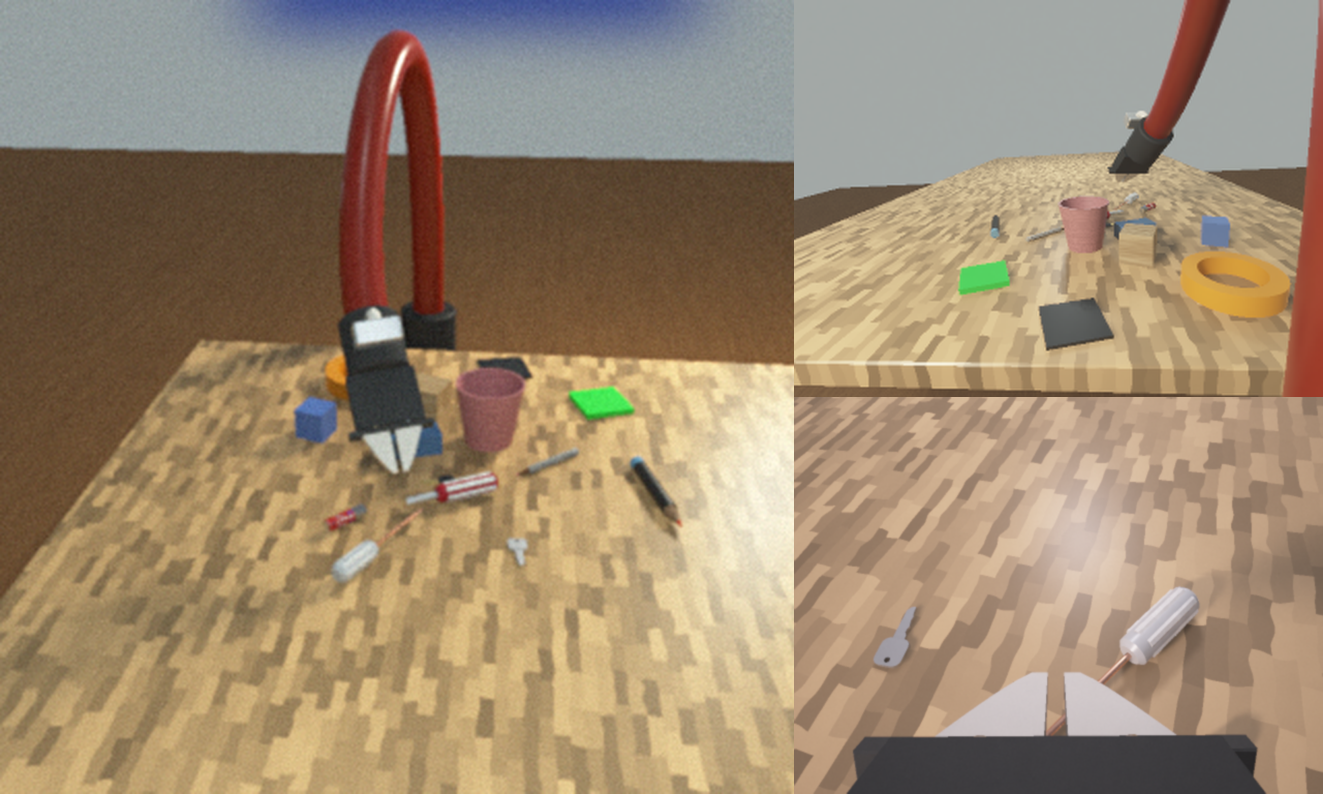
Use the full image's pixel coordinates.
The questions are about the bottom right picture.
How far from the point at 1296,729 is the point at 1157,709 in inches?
2.73

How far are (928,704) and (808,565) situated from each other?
0.17 meters

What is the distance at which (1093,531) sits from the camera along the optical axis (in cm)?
27.2

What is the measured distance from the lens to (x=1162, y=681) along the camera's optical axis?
0.646 feet

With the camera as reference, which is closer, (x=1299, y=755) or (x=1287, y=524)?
(x=1299, y=755)

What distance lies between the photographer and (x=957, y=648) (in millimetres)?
221

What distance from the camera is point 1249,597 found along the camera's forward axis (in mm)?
224

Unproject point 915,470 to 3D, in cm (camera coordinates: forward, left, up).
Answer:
(34.5, 14.3, 12.6)

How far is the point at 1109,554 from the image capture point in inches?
10.10

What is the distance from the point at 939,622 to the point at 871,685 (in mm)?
54

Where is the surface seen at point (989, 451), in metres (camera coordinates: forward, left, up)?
(0.353, 0.071, 0.148)

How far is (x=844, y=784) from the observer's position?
0.590ft

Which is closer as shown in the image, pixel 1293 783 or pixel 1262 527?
pixel 1293 783

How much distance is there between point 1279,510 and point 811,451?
0.47 metres

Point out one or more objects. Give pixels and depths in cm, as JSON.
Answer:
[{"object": "screwdriver", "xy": [1150, 634], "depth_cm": 19.3}, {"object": "key", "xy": [896, 644], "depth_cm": 22.3}]

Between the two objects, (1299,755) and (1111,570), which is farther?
(1111,570)

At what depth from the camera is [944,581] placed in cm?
25.5

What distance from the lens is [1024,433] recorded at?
1.203 ft
